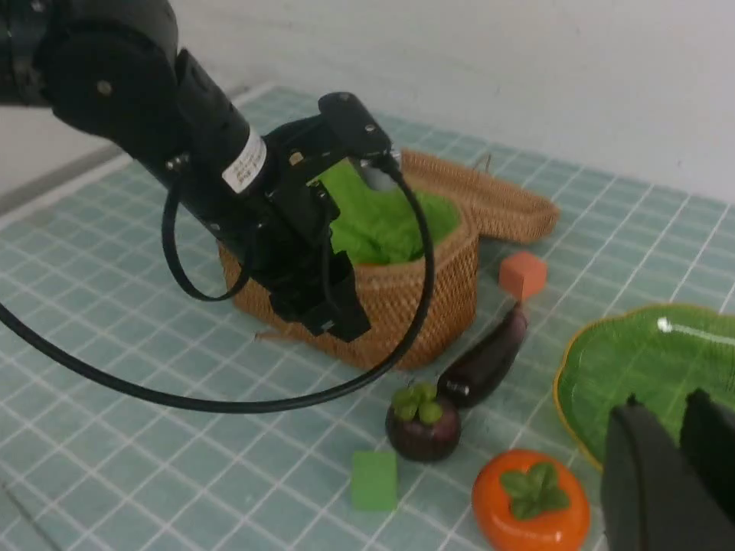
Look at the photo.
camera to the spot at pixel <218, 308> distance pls 779 millimetres
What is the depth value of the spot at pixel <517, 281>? 739 millimetres
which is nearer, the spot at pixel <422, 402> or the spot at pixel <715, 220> The spot at pixel <422, 402>
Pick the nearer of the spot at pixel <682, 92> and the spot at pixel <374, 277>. The spot at pixel <374, 277>
